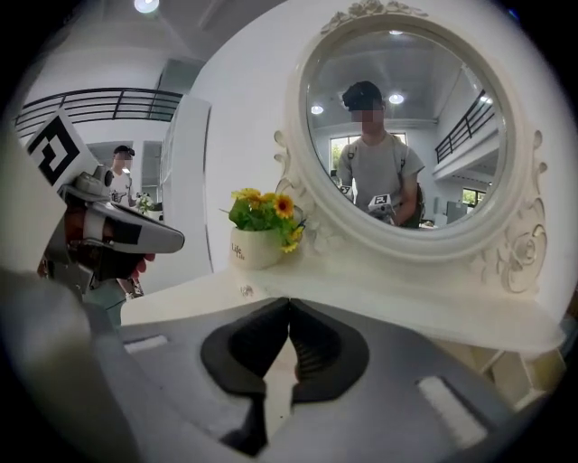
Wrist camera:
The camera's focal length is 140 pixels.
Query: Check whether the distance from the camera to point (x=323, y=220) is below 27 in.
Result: yes
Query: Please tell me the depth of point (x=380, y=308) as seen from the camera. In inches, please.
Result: 5.8 in
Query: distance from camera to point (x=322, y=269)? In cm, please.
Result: 28.0 cm
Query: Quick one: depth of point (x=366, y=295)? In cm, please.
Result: 18.4 cm
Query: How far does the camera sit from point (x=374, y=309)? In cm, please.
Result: 14.9 cm
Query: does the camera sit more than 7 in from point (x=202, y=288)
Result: yes
